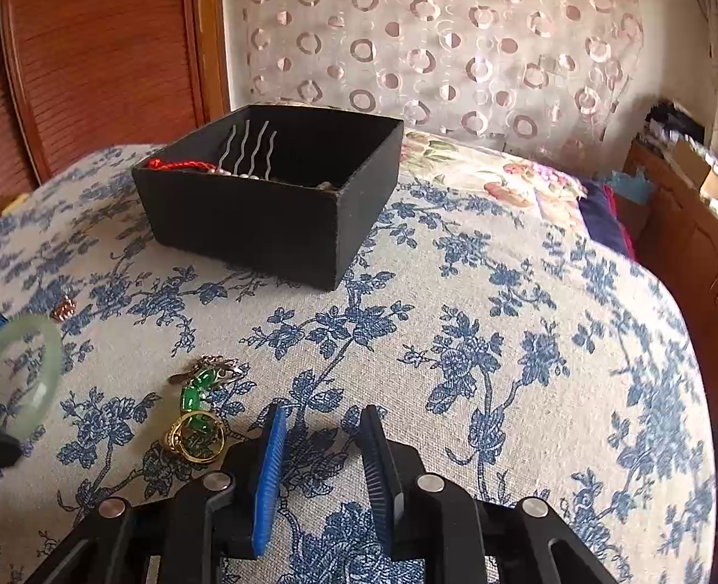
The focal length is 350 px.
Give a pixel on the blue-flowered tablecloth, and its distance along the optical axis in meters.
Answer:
(492, 379), 0.145 meters

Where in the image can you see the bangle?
(12, 375)

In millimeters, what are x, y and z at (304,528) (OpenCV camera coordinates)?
(-17, 78, 95)

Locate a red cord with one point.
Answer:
(178,165)

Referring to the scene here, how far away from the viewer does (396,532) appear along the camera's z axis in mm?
63

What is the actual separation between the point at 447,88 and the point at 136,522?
6.799 feet

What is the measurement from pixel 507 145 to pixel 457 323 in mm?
1986

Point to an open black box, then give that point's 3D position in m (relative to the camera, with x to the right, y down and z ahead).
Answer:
(266, 225), at (-0.042, -0.031, 0.157)

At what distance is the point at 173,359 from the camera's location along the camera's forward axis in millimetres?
139

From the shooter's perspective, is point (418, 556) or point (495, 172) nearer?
point (418, 556)

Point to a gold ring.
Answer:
(196, 422)

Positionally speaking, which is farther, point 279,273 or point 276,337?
point 279,273

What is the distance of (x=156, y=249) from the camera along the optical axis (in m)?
0.194

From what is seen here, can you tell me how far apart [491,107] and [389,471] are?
6.697ft

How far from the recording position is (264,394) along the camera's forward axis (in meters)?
0.131

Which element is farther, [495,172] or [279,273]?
[495,172]

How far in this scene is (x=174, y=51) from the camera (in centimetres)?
88.1

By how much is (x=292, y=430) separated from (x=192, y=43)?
4.580ft

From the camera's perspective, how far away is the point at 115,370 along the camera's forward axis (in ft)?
0.427

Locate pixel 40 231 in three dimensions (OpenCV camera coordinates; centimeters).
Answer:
(-28.3, -6.7, 21.4)

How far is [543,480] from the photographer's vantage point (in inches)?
4.38

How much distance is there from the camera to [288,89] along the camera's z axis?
74.40 inches
